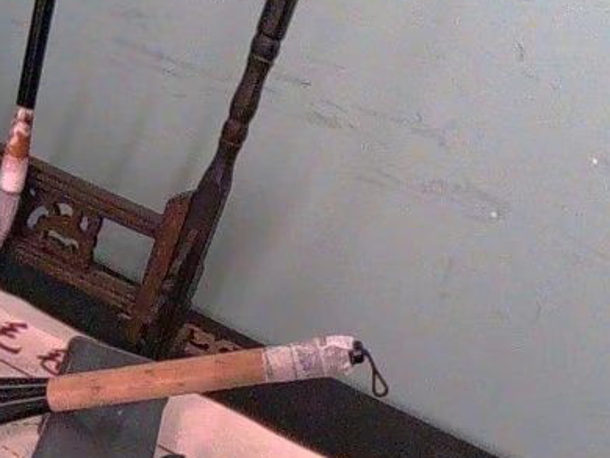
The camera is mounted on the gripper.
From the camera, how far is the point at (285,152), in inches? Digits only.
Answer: 16
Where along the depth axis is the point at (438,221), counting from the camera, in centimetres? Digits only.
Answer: 40
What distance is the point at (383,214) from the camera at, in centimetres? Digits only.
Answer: 41
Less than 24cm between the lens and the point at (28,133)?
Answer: no
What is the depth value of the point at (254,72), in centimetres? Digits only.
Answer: 29
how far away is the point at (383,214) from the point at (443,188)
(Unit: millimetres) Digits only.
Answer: 41
